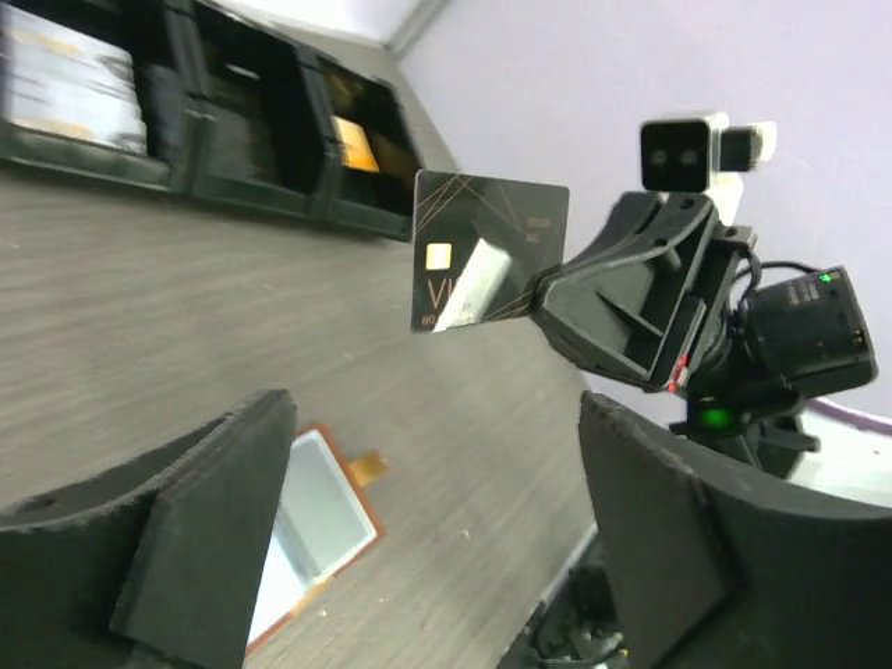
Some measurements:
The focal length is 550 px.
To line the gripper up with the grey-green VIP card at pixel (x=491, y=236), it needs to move 2 cm right.
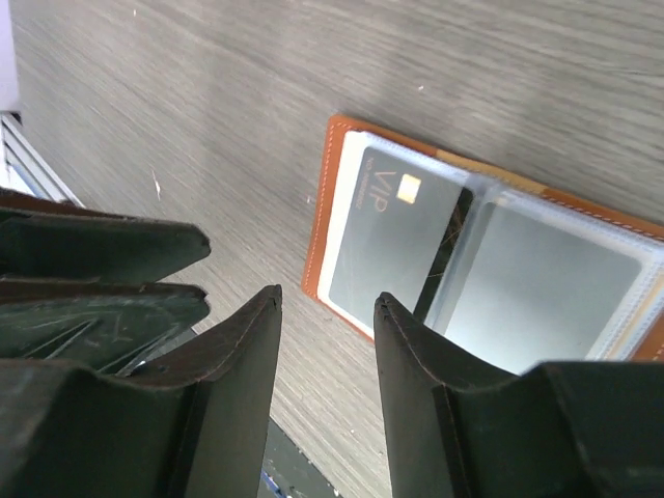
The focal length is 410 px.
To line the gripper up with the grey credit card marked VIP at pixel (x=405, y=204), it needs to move 3 cm right.
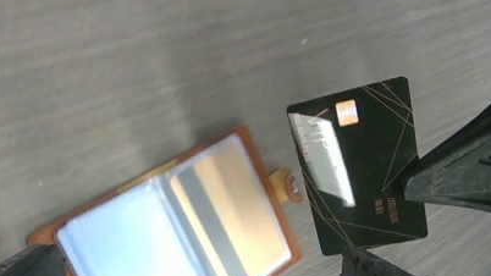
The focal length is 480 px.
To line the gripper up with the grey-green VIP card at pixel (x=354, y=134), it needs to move 7 cm right.
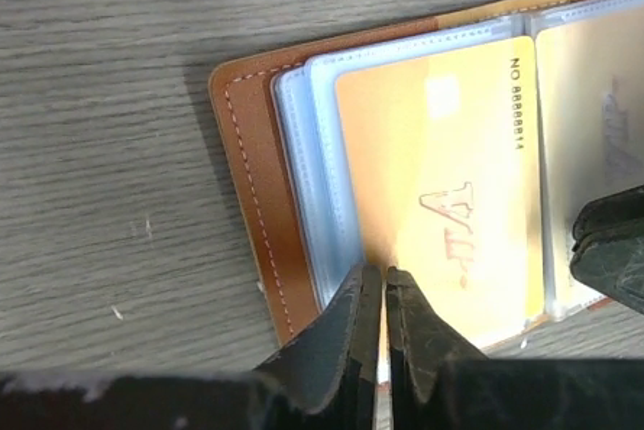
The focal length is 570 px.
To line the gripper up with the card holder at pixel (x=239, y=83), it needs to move 3 cm left.
